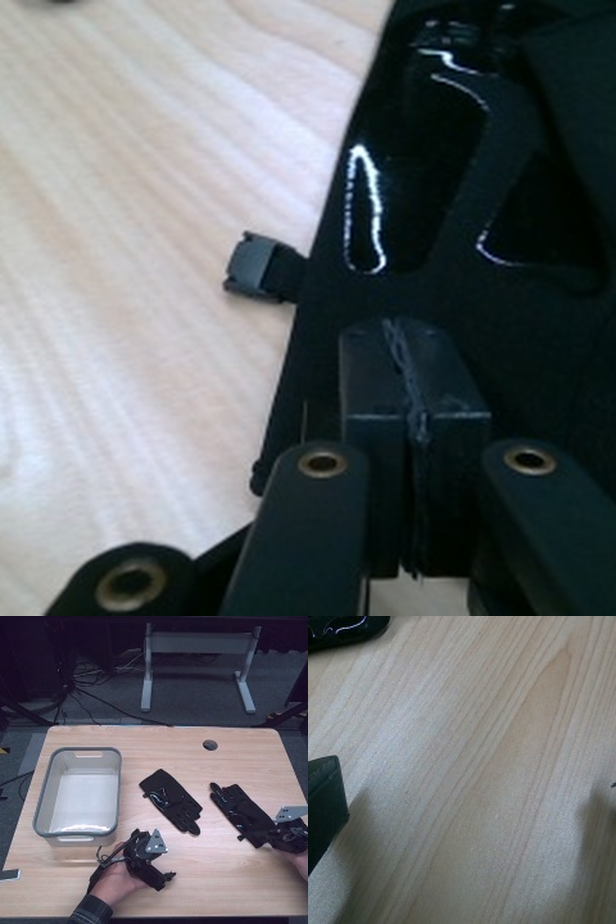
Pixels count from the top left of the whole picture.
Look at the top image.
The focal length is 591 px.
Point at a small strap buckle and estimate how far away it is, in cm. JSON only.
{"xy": [259, 270], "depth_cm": 12.5}
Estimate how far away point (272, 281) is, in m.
0.121
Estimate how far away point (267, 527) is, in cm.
6.0
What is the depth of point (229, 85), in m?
0.151
